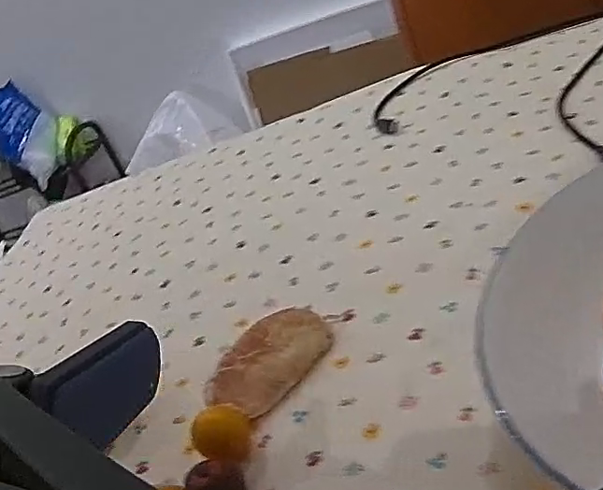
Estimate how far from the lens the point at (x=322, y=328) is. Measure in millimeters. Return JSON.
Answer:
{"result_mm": 334}
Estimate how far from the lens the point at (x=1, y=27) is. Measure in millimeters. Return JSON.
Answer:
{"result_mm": 1891}
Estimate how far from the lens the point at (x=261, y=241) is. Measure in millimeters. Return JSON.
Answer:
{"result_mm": 446}
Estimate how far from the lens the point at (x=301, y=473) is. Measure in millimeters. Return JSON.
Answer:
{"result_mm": 272}
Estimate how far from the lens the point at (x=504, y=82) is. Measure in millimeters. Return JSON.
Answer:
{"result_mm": 495}
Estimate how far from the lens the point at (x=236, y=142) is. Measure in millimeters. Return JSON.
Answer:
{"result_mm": 618}
